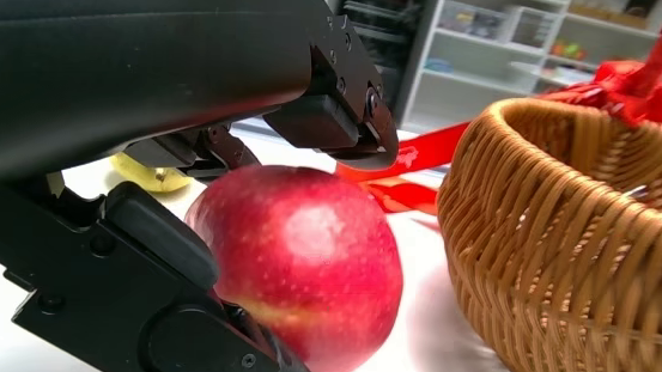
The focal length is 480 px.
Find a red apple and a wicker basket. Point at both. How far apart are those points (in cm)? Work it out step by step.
Red apple: pixel (313, 254), depth ≈ 12.4 cm
Wicker basket: pixel (564, 242), depth ≈ 13.5 cm
Offset in the image plane ≈ 7.2 cm
Depth offset = 13.5 − 12.4 = 1.1 cm
Total distance = √(offset in the image plane² + depth offset²) = √(7.2² + 1.1²) = 7.3 cm
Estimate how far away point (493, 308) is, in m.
0.158
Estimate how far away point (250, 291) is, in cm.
12.1
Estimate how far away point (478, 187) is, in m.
0.167
